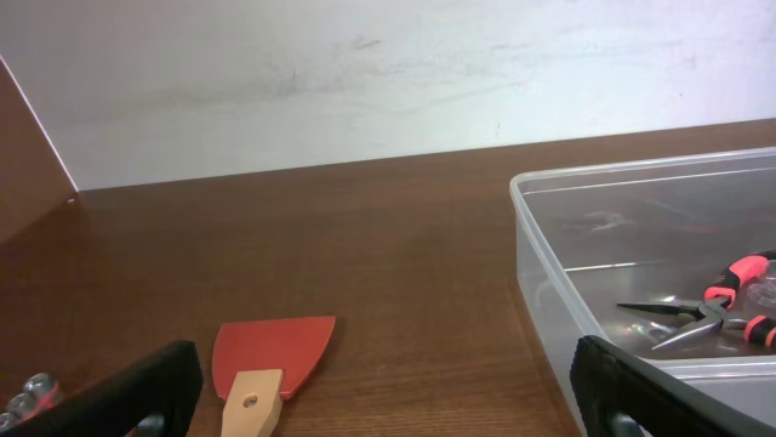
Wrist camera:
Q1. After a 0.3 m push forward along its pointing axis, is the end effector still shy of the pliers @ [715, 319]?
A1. no

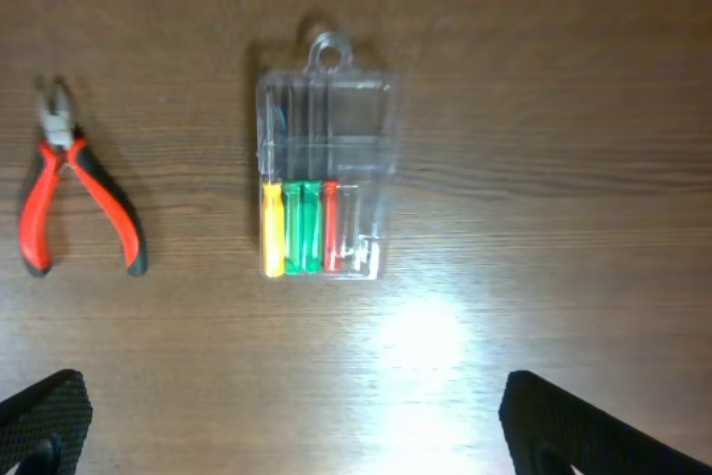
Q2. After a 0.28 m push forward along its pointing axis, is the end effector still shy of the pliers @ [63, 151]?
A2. no

